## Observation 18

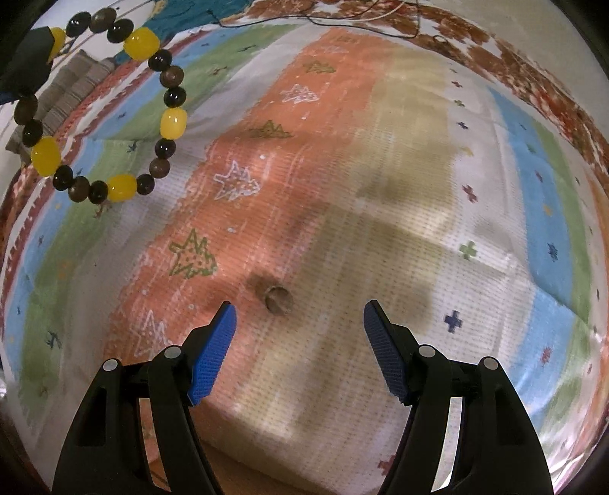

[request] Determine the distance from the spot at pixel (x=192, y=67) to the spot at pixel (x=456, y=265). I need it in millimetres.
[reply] 441 millimeters
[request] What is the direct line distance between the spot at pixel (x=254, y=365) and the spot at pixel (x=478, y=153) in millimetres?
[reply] Looks like 287 millimeters.
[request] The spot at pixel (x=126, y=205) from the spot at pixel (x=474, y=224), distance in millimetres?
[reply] About 309 millimeters.
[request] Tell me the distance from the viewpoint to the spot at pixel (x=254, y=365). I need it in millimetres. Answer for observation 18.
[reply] 134 millimeters.
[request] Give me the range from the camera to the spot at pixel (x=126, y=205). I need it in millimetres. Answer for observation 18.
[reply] Maybe 172 millimeters.
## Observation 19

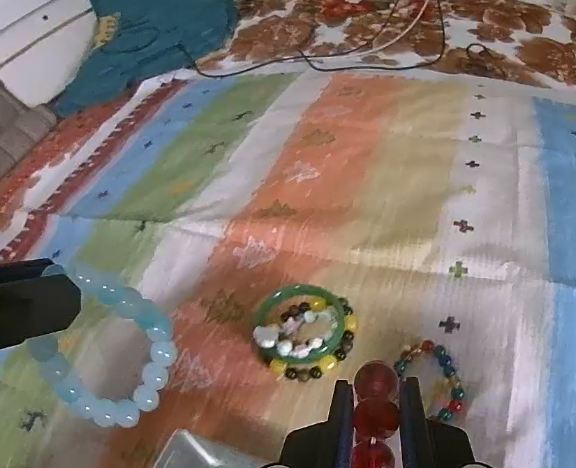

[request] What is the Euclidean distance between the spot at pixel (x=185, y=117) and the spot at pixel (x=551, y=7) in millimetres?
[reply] Approximately 765 millimeters.
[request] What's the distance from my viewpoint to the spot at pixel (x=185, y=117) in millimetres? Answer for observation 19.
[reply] Close to 672 millimeters.
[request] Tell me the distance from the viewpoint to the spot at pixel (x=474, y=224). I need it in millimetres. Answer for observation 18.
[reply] About 156 millimeters from the camera.
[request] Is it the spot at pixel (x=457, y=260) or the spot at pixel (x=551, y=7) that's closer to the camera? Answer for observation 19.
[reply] Looks like the spot at pixel (x=457, y=260).
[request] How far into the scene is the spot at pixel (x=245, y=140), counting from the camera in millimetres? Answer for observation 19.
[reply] Its depth is about 571 millimeters.
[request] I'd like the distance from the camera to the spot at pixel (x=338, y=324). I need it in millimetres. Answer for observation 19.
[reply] I'd estimate 327 millimeters.
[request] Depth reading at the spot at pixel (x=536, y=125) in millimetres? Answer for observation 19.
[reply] About 501 millimeters from the camera.
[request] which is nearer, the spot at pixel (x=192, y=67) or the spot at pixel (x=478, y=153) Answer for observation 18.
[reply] The spot at pixel (x=478, y=153) is nearer.
